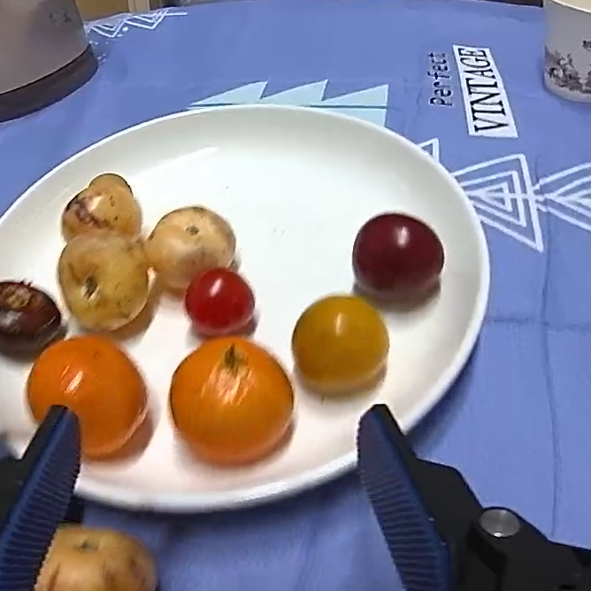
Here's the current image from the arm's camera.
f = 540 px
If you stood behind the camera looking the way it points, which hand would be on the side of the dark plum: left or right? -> Right.
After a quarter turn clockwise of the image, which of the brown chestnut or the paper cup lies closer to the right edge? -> The paper cup.
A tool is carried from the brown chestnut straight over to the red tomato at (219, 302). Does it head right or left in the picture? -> Right.
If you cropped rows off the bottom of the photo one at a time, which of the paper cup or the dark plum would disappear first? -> The dark plum.
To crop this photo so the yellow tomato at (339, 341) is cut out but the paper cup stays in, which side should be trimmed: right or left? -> Left.
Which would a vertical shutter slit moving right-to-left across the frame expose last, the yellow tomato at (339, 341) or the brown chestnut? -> The brown chestnut.
